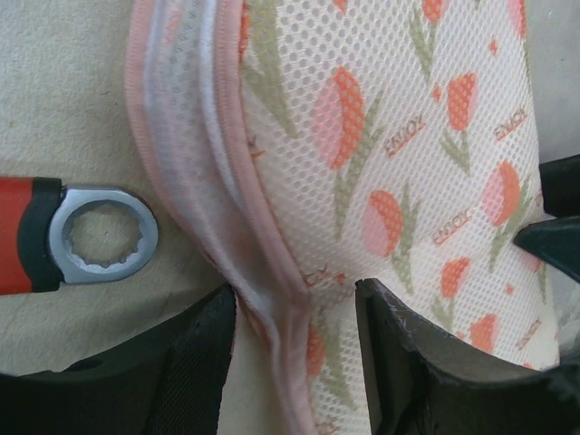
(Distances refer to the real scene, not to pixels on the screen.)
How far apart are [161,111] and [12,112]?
0.146 feet

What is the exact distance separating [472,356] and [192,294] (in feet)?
0.350

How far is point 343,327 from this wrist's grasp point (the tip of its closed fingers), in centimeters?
2.3

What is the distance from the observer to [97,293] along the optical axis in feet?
0.450

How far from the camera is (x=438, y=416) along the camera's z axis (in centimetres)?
5.7

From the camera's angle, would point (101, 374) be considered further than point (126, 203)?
No

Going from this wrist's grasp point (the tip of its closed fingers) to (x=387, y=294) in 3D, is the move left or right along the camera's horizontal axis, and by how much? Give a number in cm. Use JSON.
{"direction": "right", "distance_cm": 2.6}

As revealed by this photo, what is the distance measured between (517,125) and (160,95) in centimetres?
14.9

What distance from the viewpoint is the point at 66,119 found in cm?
12.3

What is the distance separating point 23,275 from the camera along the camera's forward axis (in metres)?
0.114

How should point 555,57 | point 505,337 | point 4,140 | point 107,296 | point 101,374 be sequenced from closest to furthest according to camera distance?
point 101,374 < point 4,140 < point 107,296 < point 505,337 < point 555,57

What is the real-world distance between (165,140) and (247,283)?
0.182 ft

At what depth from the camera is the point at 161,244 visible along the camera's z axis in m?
0.143

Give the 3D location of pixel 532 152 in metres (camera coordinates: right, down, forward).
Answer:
(0.117, -0.031, 0.177)

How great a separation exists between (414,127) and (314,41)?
0.051 m

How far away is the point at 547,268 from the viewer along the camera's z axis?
20.7 centimetres

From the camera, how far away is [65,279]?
121 mm

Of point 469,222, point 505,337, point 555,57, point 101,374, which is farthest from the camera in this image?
point 555,57

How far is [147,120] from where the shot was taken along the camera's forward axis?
0.112m

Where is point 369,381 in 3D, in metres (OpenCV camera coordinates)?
(0.026, 0.053, 0.123)

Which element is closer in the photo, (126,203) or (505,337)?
(126,203)

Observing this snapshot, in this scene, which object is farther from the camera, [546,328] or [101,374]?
[546,328]

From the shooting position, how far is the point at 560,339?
0.981 feet

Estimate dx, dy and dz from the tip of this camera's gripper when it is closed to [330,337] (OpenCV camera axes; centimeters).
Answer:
(1.1, 2.0, 0.1)

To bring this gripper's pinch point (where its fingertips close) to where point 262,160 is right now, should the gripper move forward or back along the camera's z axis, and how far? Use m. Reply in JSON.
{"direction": "back", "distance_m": 0.031}

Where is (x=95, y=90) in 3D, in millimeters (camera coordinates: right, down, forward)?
(-59, -39, 125)

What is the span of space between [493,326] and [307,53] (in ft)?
0.527
